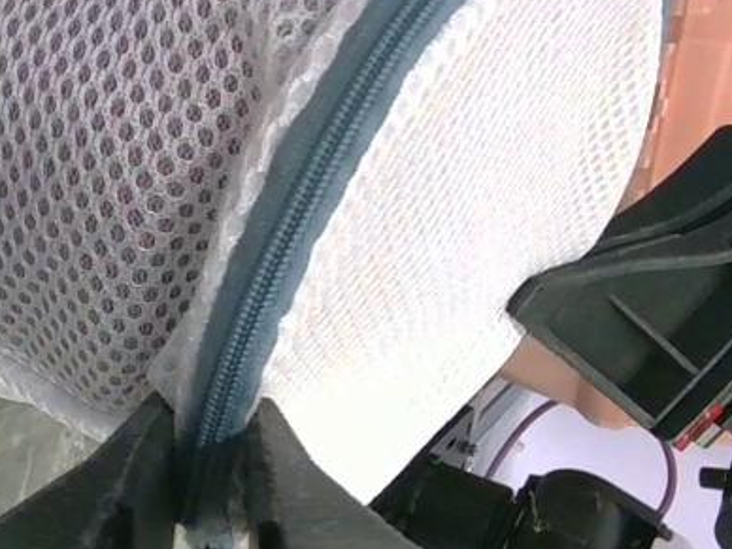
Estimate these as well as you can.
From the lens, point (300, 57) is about 12.3 cm away.
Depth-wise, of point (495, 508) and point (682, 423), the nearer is point (682, 423).
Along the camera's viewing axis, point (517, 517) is 52.5 cm out.
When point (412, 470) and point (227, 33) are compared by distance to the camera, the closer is point (227, 33).
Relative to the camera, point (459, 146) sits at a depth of 16.4 cm.
